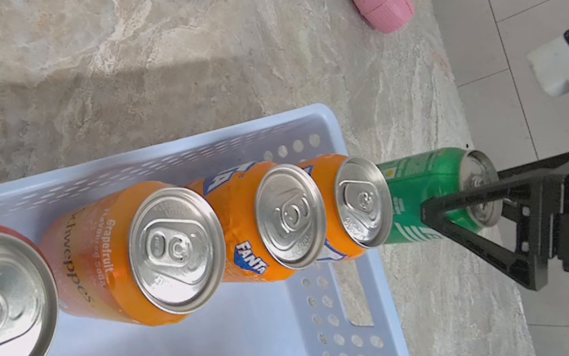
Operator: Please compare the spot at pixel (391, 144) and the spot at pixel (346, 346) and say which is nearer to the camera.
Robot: the spot at pixel (346, 346)
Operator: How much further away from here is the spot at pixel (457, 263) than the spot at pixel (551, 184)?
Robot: 290 mm
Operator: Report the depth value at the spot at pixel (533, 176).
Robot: 339 mm
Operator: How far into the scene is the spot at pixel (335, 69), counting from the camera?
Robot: 516 mm
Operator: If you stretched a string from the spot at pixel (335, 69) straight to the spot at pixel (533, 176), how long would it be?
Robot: 228 mm
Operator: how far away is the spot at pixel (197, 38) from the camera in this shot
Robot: 380 mm
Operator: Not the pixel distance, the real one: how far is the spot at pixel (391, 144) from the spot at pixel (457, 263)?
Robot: 164 mm
